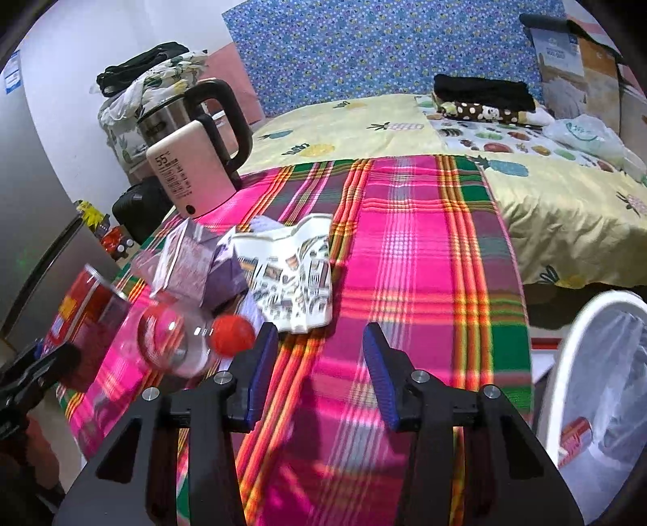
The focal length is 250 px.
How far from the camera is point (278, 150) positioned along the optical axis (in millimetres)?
786

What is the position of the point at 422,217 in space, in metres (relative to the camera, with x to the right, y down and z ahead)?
(0.113, -0.055, 0.245)

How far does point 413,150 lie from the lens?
1.791 ft

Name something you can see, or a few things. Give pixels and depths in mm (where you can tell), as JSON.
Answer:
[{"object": "bed", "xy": [364, 129], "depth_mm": 747}, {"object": "red can", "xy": [576, 434]}, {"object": "clear bottle", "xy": [178, 340]}, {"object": "red cap", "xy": [233, 336], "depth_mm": 145}, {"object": "printed wrapper", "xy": [291, 275], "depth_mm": 186}, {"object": "purple carton", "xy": [202, 267], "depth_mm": 196}]

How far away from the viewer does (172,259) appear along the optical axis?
184 mm

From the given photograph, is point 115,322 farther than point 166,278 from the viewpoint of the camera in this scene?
No

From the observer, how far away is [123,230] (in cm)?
90.2

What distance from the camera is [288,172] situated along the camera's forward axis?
0.412 m

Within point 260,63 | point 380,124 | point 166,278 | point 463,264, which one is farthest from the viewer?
point 260,63

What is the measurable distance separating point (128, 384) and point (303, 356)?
20.2 cm

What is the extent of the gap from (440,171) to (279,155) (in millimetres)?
580

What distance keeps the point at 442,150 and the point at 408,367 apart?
0.615 m

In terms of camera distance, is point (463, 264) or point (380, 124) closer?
point (463, 264)

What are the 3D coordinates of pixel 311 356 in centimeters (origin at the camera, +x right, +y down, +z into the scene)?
(-0.3, 6.4, 17.5)

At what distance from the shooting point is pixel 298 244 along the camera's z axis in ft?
0.620

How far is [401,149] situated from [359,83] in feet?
2.621

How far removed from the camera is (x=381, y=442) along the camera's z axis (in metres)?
0.120

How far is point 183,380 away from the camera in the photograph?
0.185m
